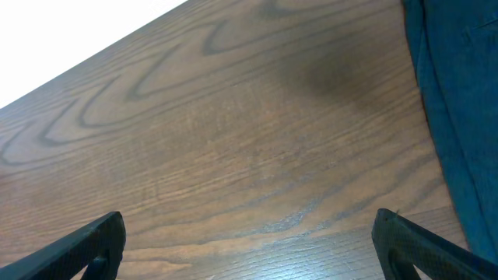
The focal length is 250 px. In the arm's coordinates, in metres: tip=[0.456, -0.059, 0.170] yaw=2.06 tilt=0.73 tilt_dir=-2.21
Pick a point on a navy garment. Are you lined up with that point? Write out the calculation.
Navy garment: at (452, 26)
Where the gripper would land if lowered vertically: (308, 208)
Error right in the picture ~ 0.139 m
Error up in the picture ~ 0.167 m
Picture right, in the arm's axes = (cos(yaw), sin(yaw)) = (cos(2.06), sin(2.06)) = (-0.470, 0.883)
Picture up, in the arm's axes = (-sin(yaw), cos(yaw)) = (-0.883, -0.470)
Move = error right * picture right + error up * picture up = 0.139 * (-0.470, 0.883) + 0.167 * (-0.883, -0.470) = (-0.213, 0.044) m
Target = tip + move = (0.456, -0.059) + (-0.213, 0.044) = (0.243, -0.015) m
Length of the move = sqrt((-0.213)**2 + 0.044**2) = 0.217 m
Lined up (within 0.02 m)? 0.217 >= 0.02, so no
